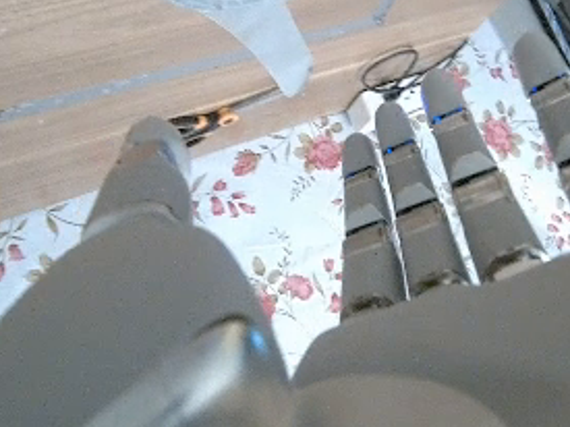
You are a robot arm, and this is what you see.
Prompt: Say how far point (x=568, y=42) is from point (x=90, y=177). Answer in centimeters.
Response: 183.8cm.

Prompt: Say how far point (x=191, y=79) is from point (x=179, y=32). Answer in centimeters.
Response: 8.8cm.

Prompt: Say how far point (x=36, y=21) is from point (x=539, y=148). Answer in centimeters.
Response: 80.0cm.

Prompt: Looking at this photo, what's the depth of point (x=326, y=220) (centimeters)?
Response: 71.0cm.

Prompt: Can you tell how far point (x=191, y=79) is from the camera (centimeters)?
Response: 45.5cm.

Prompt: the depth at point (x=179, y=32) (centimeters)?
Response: 36.7cm.

